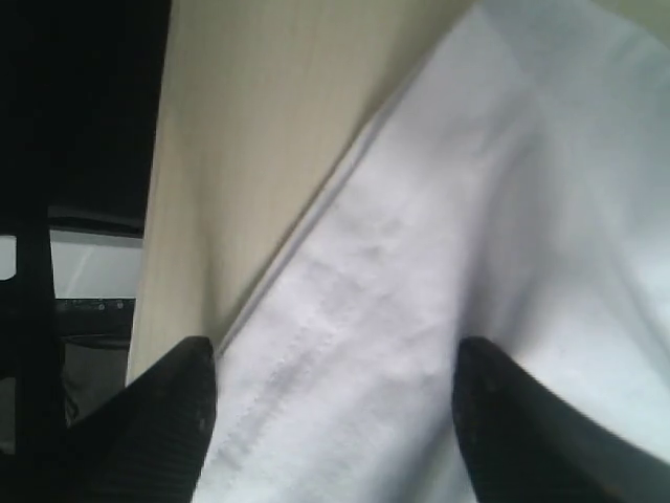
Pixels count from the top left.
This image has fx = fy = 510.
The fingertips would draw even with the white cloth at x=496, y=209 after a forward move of 0.5 in.
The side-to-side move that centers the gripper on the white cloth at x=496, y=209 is 1.4 in right.
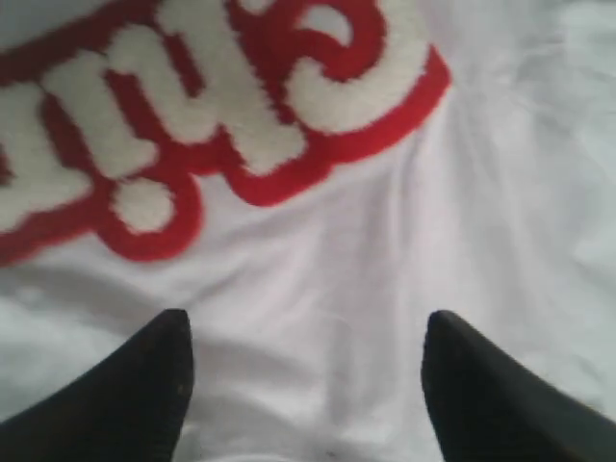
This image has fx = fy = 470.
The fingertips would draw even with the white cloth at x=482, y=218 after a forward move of 2.1 in.
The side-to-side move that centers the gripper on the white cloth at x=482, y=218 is 2.4 in right.
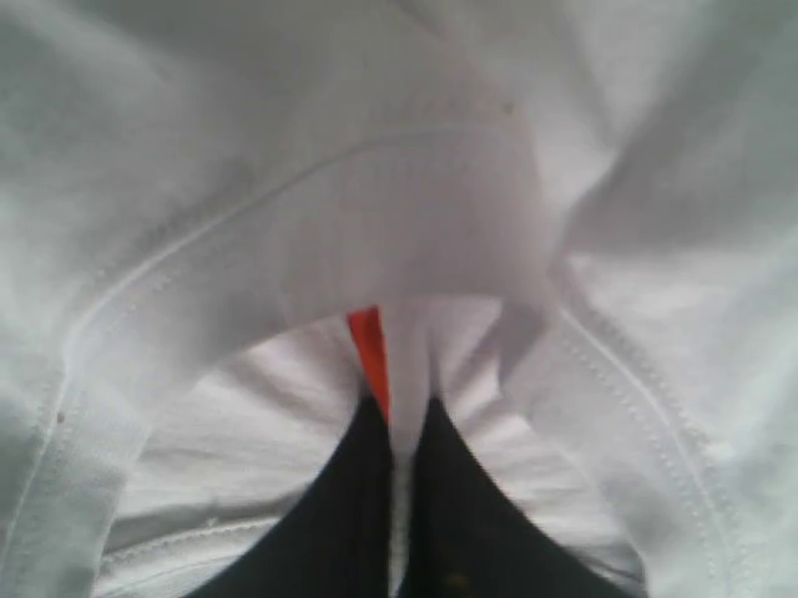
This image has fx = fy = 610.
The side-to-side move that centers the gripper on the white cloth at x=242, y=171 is 1.0 in left.
